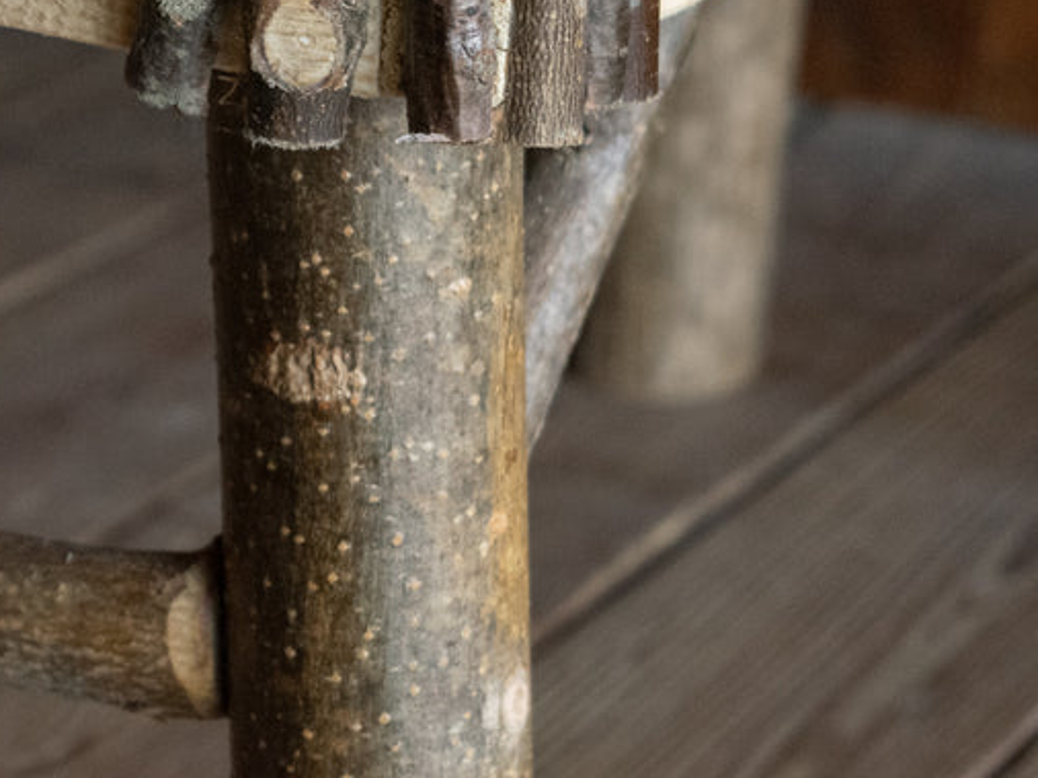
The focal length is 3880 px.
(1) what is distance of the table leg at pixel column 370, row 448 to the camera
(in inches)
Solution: 32.8 in
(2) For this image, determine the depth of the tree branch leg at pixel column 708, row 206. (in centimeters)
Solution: 145.2 cm
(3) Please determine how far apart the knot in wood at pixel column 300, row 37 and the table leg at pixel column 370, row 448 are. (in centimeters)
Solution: 12.7 cm
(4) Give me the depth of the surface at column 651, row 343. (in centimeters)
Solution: 148.7 cm
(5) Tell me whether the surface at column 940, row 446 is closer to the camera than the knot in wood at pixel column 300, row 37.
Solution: no
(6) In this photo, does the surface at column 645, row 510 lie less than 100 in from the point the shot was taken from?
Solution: yes
